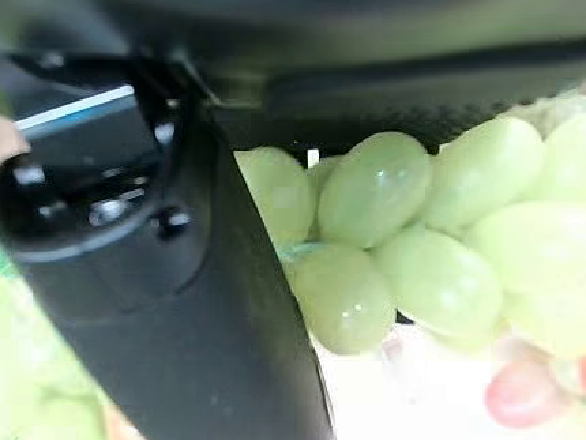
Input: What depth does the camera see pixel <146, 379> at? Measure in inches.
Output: 2.5
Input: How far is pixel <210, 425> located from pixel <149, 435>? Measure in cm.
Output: 1.1
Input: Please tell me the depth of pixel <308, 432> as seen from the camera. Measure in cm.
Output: 8.2
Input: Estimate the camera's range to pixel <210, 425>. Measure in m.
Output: 0.071
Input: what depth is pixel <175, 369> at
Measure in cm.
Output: 6.3
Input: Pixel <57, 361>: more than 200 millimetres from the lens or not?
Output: no
